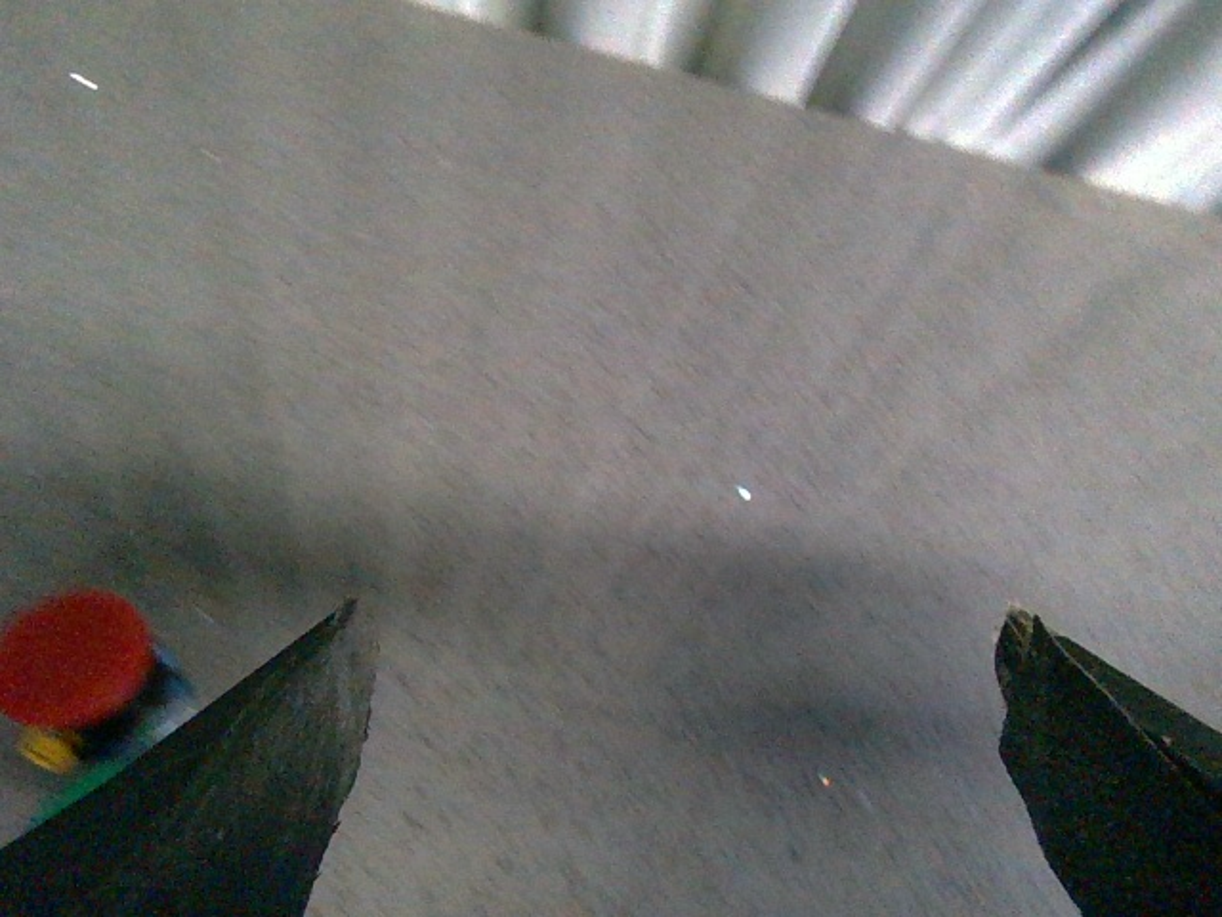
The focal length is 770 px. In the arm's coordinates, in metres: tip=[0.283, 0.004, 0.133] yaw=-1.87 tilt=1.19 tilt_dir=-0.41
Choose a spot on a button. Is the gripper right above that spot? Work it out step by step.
Button: at (73, 661)
Spot straight below the gripper: (467, 876)
Error right in the image ~ -0.109 m
Error up in the image ~ 0.027 m
Image right, in the arm's axes = (cos(yaw), sin(yaw)) = (cos(-1.87), sin(-1.87)) = (-0.295, -0.956)
Image up, in the arm's axes = (-sin(yaw), cos(yaw)) = (0.956, -0.295)
Move = error right * image right + error up * image up = -0.109 * (-0.295, -0.956) + 0.027 * (0.956, -0.295) = (0.058, 0.096) m
Goal = tip + move = (0.283, 0.004) + (0.058, 0.096) = (0.341, 0.100) m
Length of the move = sqrt(0.058**2 + 0.096**2) = 0.112 m
Lined up (within 0.02 m)? 0.112 >= 0.02, so no
